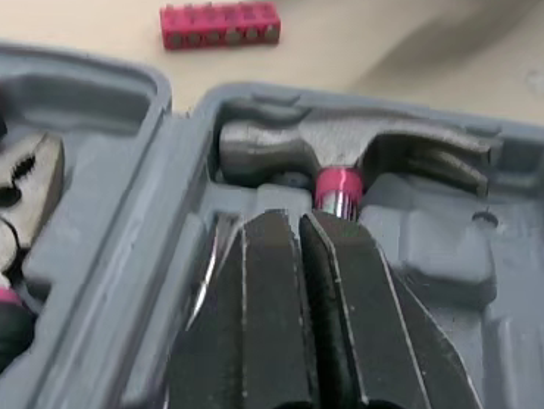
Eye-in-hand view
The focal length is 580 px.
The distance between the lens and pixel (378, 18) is 0.26 meters.
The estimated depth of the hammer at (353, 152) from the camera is 0.16 meters.
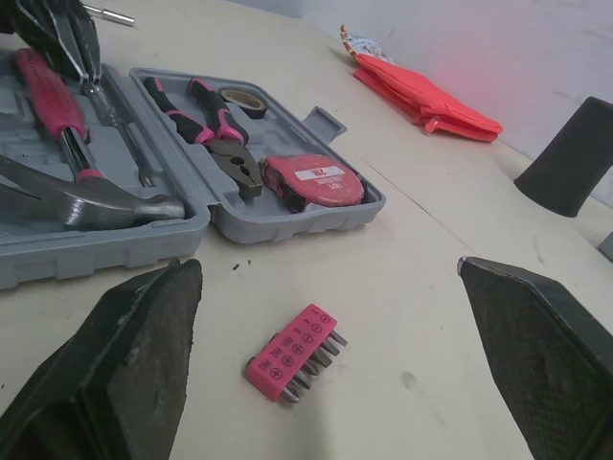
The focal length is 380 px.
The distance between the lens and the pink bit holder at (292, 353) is 0.15 meters.
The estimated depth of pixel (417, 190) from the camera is 0.35 meters.
